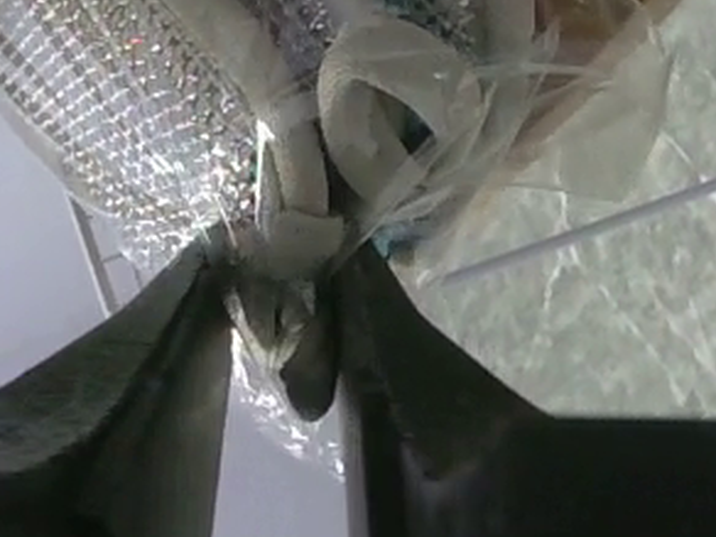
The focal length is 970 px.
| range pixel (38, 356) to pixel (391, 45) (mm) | 855 |
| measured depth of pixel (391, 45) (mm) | 121 |
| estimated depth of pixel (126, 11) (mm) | 122 |
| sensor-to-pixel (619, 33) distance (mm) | 129 |
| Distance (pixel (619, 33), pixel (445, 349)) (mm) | 56 |
